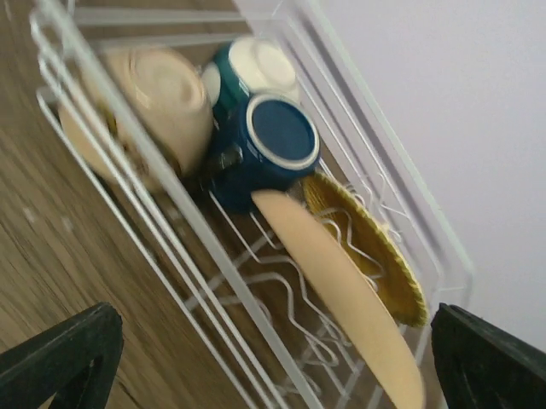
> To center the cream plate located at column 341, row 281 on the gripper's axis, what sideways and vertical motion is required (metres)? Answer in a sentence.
To line the gripper up with the cream plate located at column 341, row 281 in its own frame, it should move 0.035 metres to the right and 0.041 metres down.
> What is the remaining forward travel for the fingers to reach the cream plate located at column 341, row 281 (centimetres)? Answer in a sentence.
Moving straight along its axis, the tool tip reaches the level of the cream plate located at column 341, row 281 after 7.2 centimetres.
